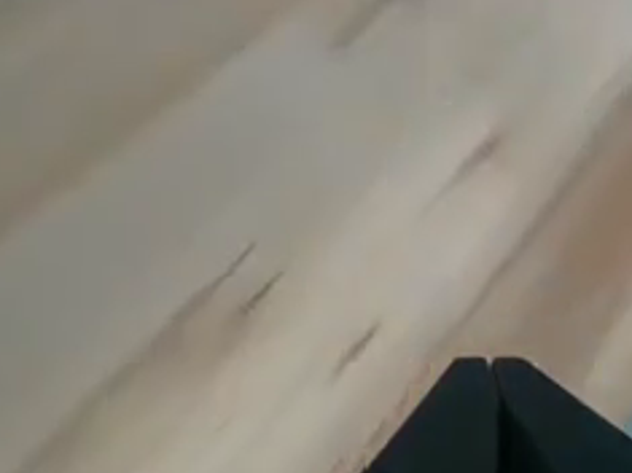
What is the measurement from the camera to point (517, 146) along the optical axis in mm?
254

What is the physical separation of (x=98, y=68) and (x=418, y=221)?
9.6 cm

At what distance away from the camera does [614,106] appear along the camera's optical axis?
0.885ft

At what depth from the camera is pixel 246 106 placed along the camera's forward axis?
0.806 feet

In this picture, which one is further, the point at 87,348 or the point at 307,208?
the point at 307,208

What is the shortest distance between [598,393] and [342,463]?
0.069 meters

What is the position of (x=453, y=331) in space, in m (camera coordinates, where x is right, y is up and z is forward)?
(0.035, -0.024, 0.216)

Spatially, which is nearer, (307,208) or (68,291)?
(68,291)

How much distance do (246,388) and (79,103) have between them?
91mm

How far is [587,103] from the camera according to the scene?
0.269 meters

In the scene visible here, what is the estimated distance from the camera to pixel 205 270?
21.5 centimetres

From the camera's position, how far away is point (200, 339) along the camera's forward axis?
0.205 m

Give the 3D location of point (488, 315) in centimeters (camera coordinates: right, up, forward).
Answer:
(4.5, -2.0, 22.0)

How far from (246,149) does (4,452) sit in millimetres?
97

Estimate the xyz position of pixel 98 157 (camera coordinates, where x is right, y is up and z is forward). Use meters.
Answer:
(-0.054, 0.020, 0.228)

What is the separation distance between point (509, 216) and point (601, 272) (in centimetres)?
3.0

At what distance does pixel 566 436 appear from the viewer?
7.9 cm

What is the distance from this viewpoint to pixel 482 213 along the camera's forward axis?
0.782ft

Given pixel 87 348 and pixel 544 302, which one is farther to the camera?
pixel 544 302

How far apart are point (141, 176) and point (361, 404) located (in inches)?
3.19

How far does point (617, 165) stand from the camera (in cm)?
25.6
